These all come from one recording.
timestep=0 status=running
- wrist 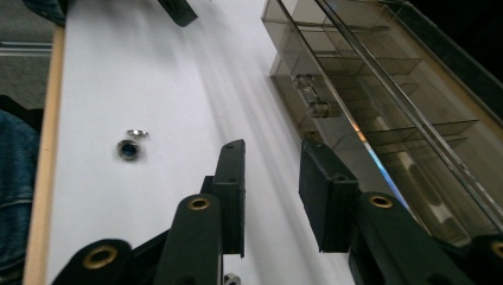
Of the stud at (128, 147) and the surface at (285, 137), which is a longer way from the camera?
The surface at (285, 137).
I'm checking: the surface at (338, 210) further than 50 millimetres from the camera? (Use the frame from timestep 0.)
Yes.
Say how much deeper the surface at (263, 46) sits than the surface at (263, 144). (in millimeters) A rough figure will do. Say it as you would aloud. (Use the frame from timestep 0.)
Ninety-three millimetres.
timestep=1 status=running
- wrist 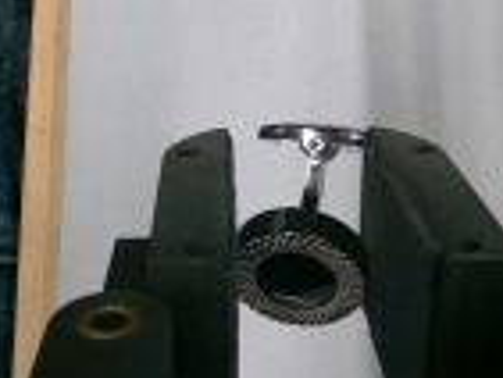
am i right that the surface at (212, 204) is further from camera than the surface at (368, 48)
No.
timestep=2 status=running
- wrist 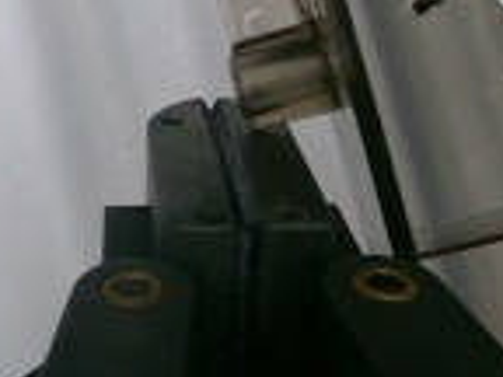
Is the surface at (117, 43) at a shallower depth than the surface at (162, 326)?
No.
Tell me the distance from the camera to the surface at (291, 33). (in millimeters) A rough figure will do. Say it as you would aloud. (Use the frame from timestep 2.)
Seventy-one millimetres.
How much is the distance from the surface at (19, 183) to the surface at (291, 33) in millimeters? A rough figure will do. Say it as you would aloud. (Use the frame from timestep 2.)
One hundred twelve millimetres.
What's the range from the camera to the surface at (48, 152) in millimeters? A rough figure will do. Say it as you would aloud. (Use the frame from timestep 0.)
Two hundred four millimetres.
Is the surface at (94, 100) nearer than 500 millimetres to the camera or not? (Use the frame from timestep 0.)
Yes.
